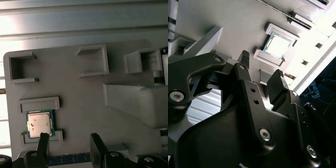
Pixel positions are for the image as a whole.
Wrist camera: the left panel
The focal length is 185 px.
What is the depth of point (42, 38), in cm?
27.9
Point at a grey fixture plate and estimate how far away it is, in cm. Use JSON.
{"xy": [71, 78], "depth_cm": 27.0}
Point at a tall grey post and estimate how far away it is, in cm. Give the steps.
Location: (143, 101)
Edges: (144, 123), (145, 86)
Apparent size = sqrt((145 - 144)^2 + (123 - 86)^2) = 37 px
Actual size: about 2.8 cm
Depth = focal length * actual size / apparent size = 185 * 2.8 / 37 = 14.0 cm
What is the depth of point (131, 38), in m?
0.281
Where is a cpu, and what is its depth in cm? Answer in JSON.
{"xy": [40, 124], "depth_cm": 25.3}
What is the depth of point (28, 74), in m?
0.269
